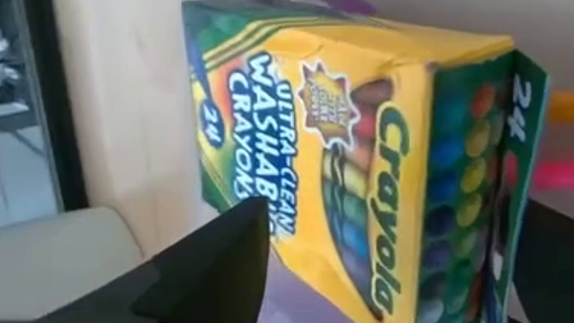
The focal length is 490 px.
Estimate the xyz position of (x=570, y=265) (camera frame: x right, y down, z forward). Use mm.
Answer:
(46, 17, 76)

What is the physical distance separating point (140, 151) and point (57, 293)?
0.099m

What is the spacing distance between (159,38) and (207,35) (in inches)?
5.32

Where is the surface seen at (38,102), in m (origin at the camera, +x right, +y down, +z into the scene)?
(-0.184, -0.044, 0.388)

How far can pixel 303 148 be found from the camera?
0.132 meters

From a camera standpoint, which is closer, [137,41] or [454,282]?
[454,282]

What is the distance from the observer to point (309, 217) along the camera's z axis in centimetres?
13.8

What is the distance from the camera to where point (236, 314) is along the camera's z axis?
0.287 ft

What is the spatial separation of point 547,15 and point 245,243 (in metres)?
0.098

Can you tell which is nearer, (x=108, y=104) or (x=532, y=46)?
(x=532, y=46)

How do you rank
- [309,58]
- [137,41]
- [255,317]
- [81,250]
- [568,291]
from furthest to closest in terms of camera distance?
1. [81,250]
2. [137,41]
3. [309,58]
4. [255,317]
5. [568,291]

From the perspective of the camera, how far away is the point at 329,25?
0.122 metres

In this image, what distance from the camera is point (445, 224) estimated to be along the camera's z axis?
0.105 metres

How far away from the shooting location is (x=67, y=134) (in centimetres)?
39.8

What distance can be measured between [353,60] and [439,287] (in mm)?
55

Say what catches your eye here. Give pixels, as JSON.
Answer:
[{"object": "yellow-green crayon box", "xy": [370, 182]}]

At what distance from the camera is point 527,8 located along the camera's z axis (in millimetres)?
124

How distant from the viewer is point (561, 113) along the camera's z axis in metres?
0.121
